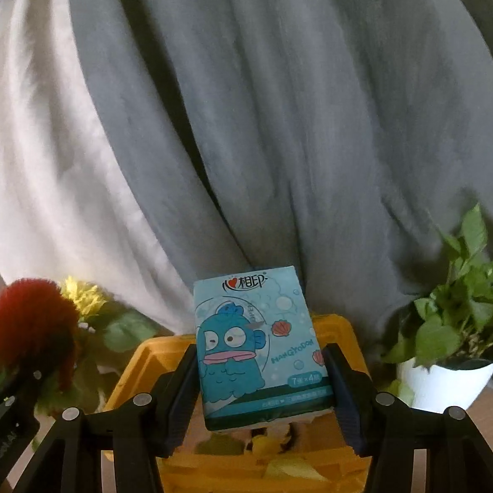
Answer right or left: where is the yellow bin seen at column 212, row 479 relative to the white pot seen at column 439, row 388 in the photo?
Left.
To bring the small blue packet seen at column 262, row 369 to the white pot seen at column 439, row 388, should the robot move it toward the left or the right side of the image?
Right.
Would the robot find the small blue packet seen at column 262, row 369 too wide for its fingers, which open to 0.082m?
Nope.
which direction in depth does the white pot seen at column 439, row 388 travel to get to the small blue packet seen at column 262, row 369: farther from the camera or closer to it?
Closer.
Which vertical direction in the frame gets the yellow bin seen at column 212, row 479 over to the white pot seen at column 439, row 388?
Up.
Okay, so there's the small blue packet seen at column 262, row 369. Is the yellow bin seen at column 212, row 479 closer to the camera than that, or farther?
Farther.
